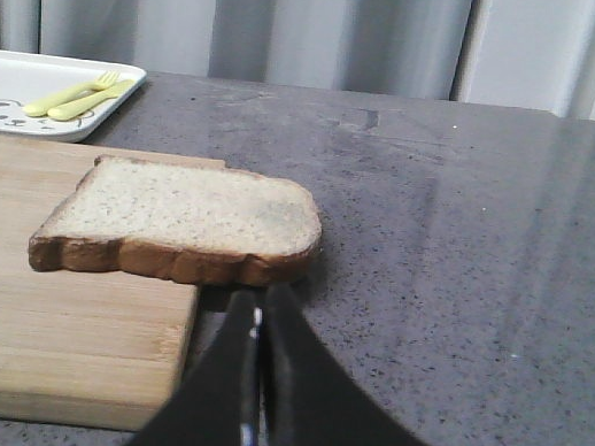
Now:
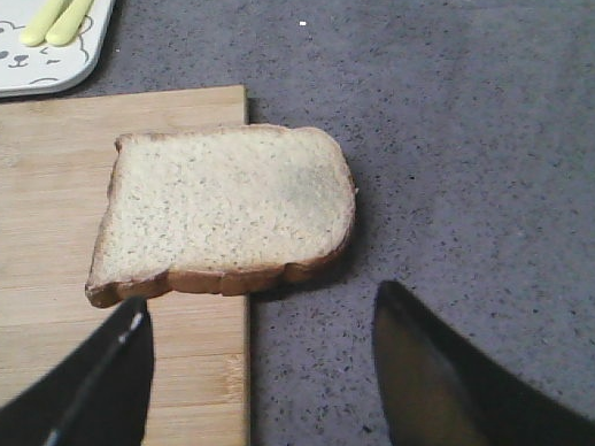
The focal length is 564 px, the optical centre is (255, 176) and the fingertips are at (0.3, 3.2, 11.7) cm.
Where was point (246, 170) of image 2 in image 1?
[219, 193]
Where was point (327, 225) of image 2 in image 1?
[292, 238]
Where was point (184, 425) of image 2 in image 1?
[101, 372]
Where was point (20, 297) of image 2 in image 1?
out of view
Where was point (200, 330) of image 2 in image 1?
[141, 303]
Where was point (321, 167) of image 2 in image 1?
[291, 204]
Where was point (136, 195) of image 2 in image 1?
[105, 190]
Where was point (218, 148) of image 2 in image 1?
[195, 177]
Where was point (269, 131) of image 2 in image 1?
[246, 175]
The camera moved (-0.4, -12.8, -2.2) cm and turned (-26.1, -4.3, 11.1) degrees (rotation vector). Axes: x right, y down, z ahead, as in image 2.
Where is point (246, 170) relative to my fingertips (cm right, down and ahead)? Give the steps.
Match in image 1: (219, 193)
Lens distortion: small
With the camera's turn undone = (219, 193) rotated by (26.1, 4.3, -11.1) degrees = (238, -74)
Disparity in y = -74 - 170 = -244 px
Pixels from centre = -74 - 176 = -250 px
Depth = (focal length * move down - pixels from centre * move ahead) / disparity = (564 * (-12.8) - (-250) * (-2.2)) / (-244) = (-7219.2 - 550) / (-244) = -7769.2 / (-244) = 31.8 cm
Right of the camera = (x - centre x) * depth / focal length = (246 - 255) * 31.8 / 564 = -0.5 cm
Down from the camera = (y - centre y) * depth / focal length = (170 - 176) * 31.8 / 564 = -0.3 cm
From the fingertips = (right, down, depth) - fingertips = (-0.5, -0.3, 31.8) - (0.3, 3.2, 11.7) = (-0.8, -3.5, 20.1) cm
Between the fingers? no
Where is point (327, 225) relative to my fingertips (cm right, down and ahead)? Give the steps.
Match in image 1: (292, 238)
Lens distortion: small
With the camera's turn undone = (292, 238) rotated by (26.1, 4.3, -11.1) degrees = (324, -40)
Disparity in y = -40 - 225 = -265 px
Pixels from centre = -40 - 176 = -216 px
Depth = (focal length * move down - pixels from centre * move ahead) / disparity = (564 * (-12.8) - (-216) * (-2.2)) / (-265) = (-7219.2 - 475.2) / (-265) = -7694.4 / (-265) = 29.0 cm
Right of the camera = (x - centre x) * depth / focal length = (327 - 255) * 29.0 / 564 = 3.7 cm
Down from the camera = (y - centre y) * depth / focal length = (225 - 176) * 29.0 / 564 = 2.5 cm
From the fingertips = (right, down, depth) - fingertips = (3.7, 2.5, 29.0) - (0.3, 3.2, 11.7) = (3.4, -0.7, 17.3) cm
Between the fingers? no
